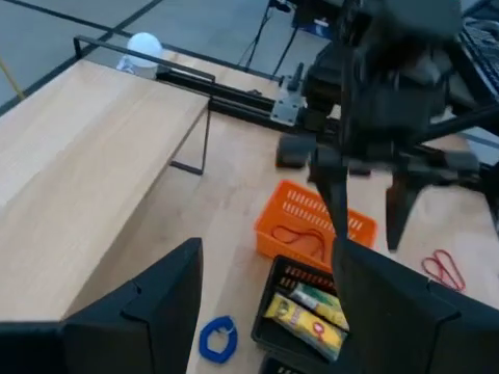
width of the yellow packet seen at column 321, row 336? Roughly is fine.
About 31 millimeters, judging by the image.
Measure longest side of the yellow packet seen at column 321, row 336. Roughly is fine.
I make the yellow packet seen at column 321, row 336 about 93 millimeters.
